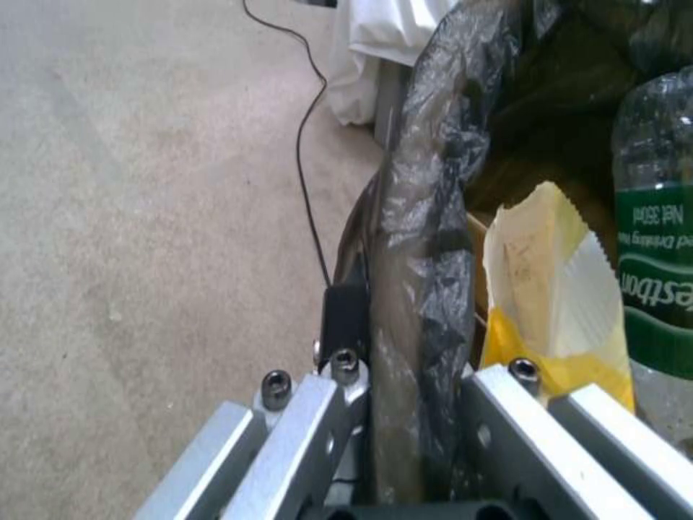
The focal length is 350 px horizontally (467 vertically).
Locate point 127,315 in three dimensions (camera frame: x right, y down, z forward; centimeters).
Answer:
(-33.4, 6.0, 54.3)

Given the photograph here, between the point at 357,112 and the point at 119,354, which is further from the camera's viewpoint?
the point at 357,112

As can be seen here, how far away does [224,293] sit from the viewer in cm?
59.0

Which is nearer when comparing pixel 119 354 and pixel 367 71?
pixel 119 354

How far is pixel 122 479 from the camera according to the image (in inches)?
16.31

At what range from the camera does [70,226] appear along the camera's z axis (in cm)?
61.3

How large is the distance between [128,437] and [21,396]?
154 mm

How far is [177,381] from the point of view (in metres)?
0.497

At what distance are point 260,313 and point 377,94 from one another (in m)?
0.479

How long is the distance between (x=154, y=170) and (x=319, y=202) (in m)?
0.343

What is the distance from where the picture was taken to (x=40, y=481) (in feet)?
1.345

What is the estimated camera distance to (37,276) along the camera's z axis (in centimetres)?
55.2

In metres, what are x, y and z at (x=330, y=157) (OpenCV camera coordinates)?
(-0.030, -0.188, 0.834)

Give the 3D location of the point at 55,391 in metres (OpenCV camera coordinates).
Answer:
(-0.384, 0.129, 0.467)

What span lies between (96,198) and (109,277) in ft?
0.523

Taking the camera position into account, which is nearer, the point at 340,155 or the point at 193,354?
the point at 193,354

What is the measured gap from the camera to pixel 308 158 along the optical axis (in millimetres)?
822

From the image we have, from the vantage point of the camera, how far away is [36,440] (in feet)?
1.421

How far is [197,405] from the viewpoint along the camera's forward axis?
47.9 cm

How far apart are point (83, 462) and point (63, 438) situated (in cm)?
4.1

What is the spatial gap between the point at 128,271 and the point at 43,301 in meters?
0.116
